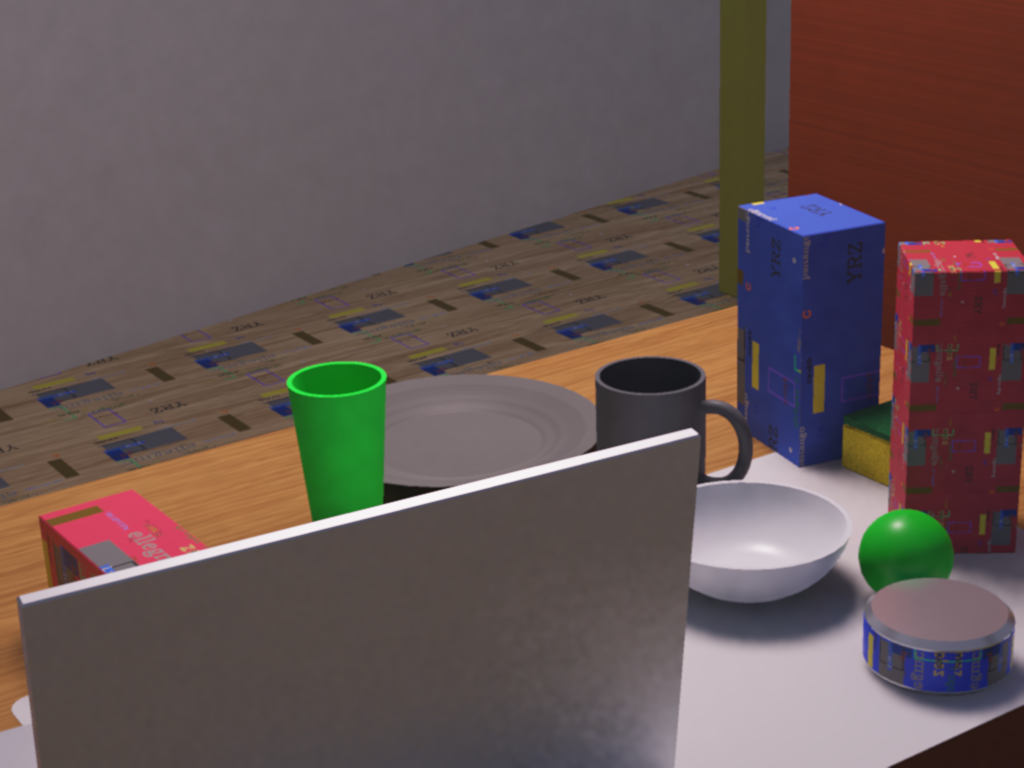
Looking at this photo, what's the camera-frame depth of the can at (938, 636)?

1013 millimetres.

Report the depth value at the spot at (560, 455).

1328 millimetres.

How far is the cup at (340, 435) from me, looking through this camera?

1190 millimetres.

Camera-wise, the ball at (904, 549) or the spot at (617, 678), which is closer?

The spot at (617, 678).

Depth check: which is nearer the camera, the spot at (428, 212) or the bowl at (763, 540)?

The bowl at (763, 540).

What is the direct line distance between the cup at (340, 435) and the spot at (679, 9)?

4249 millimetres.

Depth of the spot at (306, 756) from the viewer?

824 millimetres.

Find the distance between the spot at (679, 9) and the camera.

5246 millimetres.

